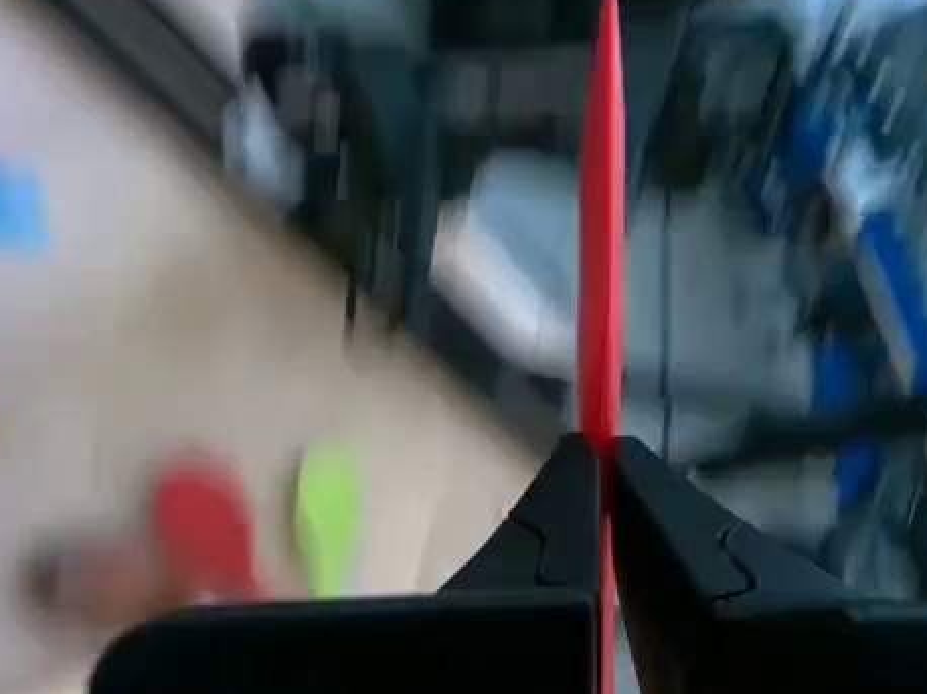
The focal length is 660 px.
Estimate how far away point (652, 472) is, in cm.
8.9
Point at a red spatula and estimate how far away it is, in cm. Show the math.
Position in the image: (203, 531)
Edge pixels: (152, 535), (250, 518)
Apparent span = √((250 − 152)² + (535 − 518)²) = 99 px
Physical span ≈ 4.5 cm
Depth = focal length × physical span ÷ apparent span = 660 × 4.5 ÷ 99 = 30.0 cm
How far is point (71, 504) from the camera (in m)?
0.28
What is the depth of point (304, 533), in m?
0.36
